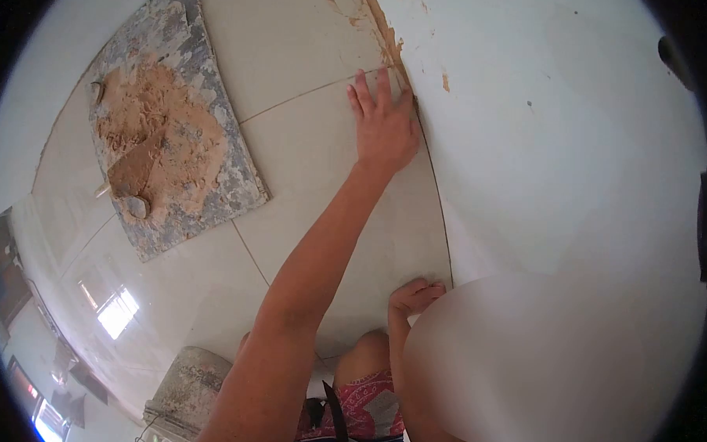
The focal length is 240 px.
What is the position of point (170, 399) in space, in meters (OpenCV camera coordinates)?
(-0.477, 0.465, 0.356)

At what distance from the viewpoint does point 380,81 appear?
32.0 centimetres

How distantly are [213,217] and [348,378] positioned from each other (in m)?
0.44

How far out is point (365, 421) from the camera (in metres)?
0.35

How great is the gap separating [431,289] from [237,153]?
0.47m

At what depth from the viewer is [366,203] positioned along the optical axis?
0.32m

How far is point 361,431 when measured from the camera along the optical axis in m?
0.34

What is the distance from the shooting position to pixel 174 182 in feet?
1.24

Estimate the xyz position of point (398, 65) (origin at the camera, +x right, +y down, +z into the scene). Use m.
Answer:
(0.077, -0.265, 0.345)

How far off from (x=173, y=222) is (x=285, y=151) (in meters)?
0.29

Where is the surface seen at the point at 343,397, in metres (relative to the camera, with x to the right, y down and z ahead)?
(-0.019, 0.378, 0.418)

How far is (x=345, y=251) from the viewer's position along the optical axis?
320 mm

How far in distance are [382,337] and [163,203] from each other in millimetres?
564

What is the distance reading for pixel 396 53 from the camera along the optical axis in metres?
0.34

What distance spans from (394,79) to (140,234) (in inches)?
25.11

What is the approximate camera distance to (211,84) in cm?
31.9

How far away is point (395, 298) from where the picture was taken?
0.49m

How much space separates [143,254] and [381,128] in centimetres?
61.3
